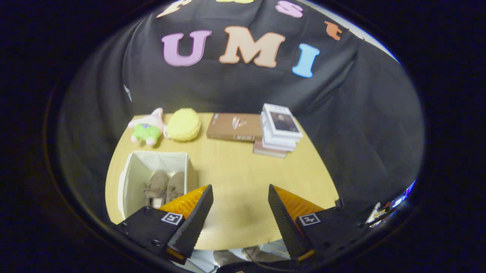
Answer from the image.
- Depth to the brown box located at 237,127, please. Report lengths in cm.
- Somewhere near 58.7 centimeters.
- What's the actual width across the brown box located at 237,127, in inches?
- 10.2 inches
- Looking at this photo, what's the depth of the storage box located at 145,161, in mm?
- That's 313 millimeters.
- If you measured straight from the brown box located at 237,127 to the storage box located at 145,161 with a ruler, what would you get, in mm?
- That's roughly 430 millimeters.
